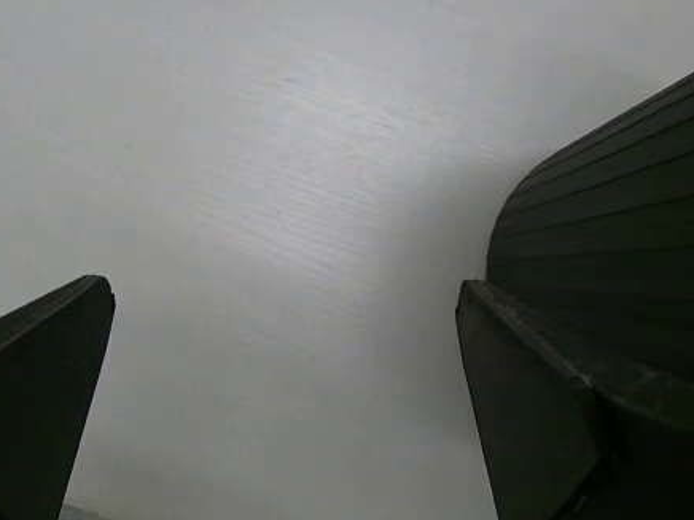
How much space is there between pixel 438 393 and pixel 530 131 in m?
0.181

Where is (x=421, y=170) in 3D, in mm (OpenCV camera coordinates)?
(47, -58, 406)

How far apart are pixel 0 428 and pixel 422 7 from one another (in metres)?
0.382

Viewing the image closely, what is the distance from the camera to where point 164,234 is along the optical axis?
38.3cm

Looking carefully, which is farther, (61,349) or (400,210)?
(400,210)

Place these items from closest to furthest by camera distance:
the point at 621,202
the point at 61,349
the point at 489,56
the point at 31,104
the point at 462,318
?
1. the point at 61,349
2. the point at 462,318
3. the point at 621,202
4. the point at 31,104
5. the point at 489,56

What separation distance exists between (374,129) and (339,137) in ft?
0.077

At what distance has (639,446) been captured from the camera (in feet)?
0.240

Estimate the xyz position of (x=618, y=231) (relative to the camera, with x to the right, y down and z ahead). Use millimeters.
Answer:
(109, -12, 259)

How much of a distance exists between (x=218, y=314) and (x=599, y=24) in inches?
12.51

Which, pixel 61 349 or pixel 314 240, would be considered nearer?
pixel 61 349

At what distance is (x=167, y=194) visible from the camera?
15.11 inches

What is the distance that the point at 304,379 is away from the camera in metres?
0.394

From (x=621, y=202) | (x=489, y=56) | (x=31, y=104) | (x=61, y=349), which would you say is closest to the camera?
(x=61, y=349)

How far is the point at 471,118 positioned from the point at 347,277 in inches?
5.21

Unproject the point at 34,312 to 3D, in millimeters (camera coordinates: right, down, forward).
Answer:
(-58, 10, 113)

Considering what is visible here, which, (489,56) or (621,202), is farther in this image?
(489,56)

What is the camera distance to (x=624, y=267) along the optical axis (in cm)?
25.0

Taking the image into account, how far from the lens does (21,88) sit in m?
0.372

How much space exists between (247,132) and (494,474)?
0.305 metres

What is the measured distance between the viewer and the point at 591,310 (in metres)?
0.270

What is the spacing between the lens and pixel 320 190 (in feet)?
1.302

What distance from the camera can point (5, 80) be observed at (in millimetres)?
371
